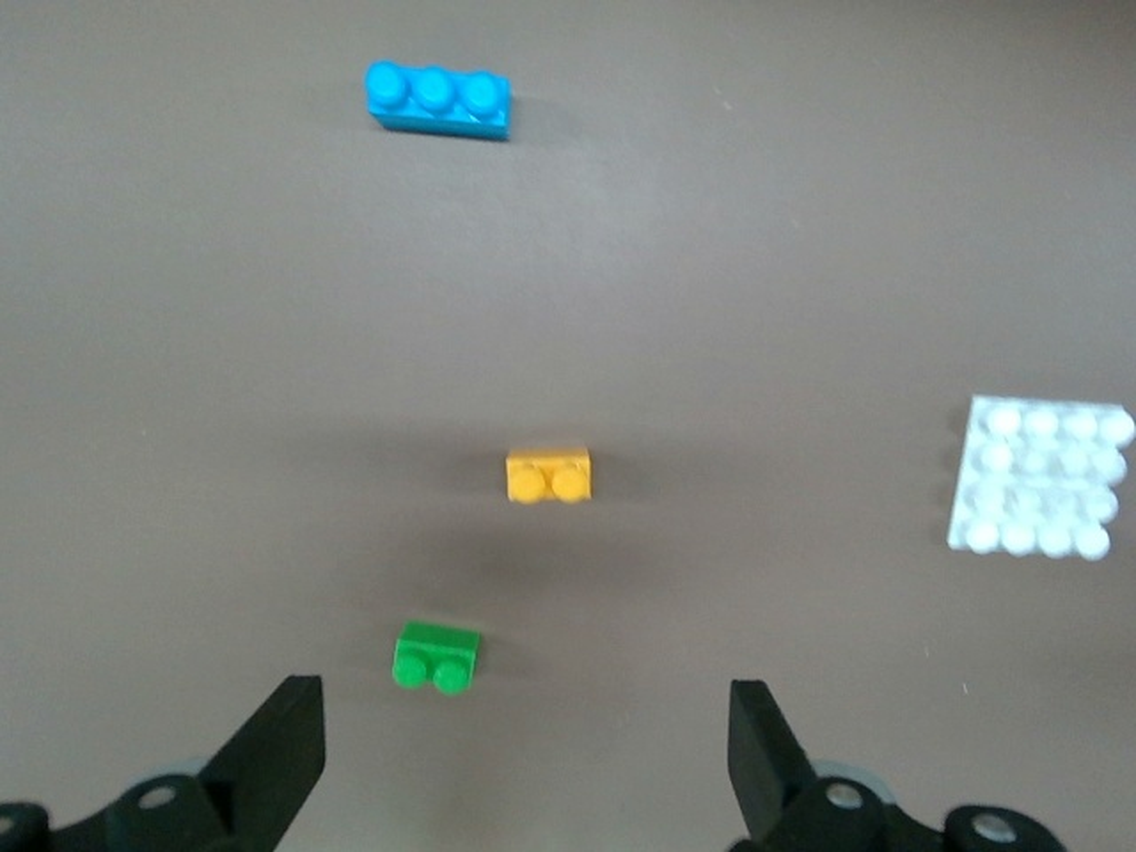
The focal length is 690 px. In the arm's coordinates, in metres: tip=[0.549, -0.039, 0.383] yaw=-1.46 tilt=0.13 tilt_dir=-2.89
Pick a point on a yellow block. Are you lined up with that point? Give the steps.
Yellow block: at (538, 474)
Spot straight below the gripper: (550, 406)
Offset right in the image ≈ -0.009 m
Offset up in the image ≈ -0.043 m
Image right, in the arm's axes = (cos(yaw), sin(yaw)) = (cos(-1.46), sin(-1.46)) = (0.111, -0.994)
Image up, in the arm's axes = (-sin(yaw), cos(yaw)) = (0.994, 0.111)
Move = offset right · image right + offset up · image up = -0.009 · (0.111, -0.994) + (-0.043) · (0.994, 0.111) = (-0.044, 0.004) m
New position = tip + move = (0.549, -0.039) + (-0.044, 0.004) = (0.505, -0.035) m
Distance to move = √((-0.044)² + 0.004²) = 0.044 m
Lined up (within 0.02 m)? 0.044 ≥ 0.02, so no
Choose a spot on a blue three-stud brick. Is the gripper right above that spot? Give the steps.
Blue three-stud brick: at (432, 98)
Spot straight below the gripper: (550, 406)
Offset right in the image ≈ -0.072 m
Offset up in the image ≈ 0.217 m
Image right, in the arm's axes = (cos(yaw), sin(yaw)) = (cos(-1.46), sin(-1.46)) = (0.111, -0.994)
Image up, in the arm's axes = (-sin(yaw), cos(yaw)) = (0.994, 0.111)
Move = offset right · image right + offset up · image up = -0.072 · (0.111, -0.994) + 0.217 · (0.994, 0.111) = (0.208, 0.096) m
New position = tip + move = (0.549, -0.039) + (0.208, 0.096) = (0.757, 0.057) m
Distance to move = √(0.208² + 0.096²) = 0.229 m
Lined up (within 0.02 m)? 0.229 ≥ 0.02, so no
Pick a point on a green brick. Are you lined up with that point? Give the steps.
Green brick: at (432, 652)
Spot straight below the gripper: (550, 406)
Offset right in the image ≈ -0.097 m
Offset up in the image ≈ -0.186 m
Image right, in the arm's axes = (cos(yaw), sin(yaw)) = (cos(-1.46), sin(-1.46)) = (0.111, -0.994)
Image up, in the arm's axes = (-sin(yaw), cos(yaw)) = (0.994, 0.111)
Move = offset right · image right + offset up · image up = -0.097 · (0.111, -0.994) + (-0.186) · (0.994, 0.111) = (-0.196, 0.076) m
New position = tip + move = (0.549, -0.039) + (-0.196, 0.076) = (0.353, 0.037) m
Distance to move = √((-0.196)² + 0.076²) = 0.210 m
Lined up (within 0.02 m)? 0.210 ≥ 0.02, so no
